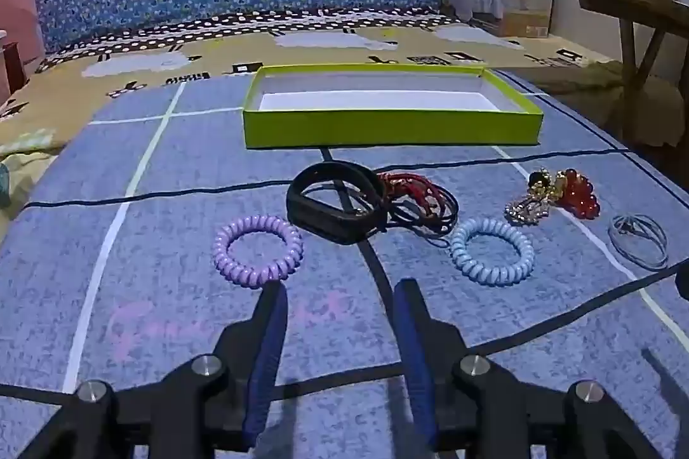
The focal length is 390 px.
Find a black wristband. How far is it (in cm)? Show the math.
Location: (341, 228)
Edge pixels: (286, 202), (384, 202)
Apparent span = 384 − 286 = 98 px
Actual span ≈ 5.9 cm
Depth = focal length × actual span / apparent span = 390 × 5.9 / 98 = 23.5 cm
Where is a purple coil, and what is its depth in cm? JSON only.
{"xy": [246, 276], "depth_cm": 19.5}
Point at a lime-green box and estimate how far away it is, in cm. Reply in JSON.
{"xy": [412, 98], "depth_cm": 43.8}
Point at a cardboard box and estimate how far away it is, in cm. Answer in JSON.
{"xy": [510, 7], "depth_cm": 122.8}
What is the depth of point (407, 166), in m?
0.302
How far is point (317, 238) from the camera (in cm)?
23.0
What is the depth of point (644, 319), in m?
0.162
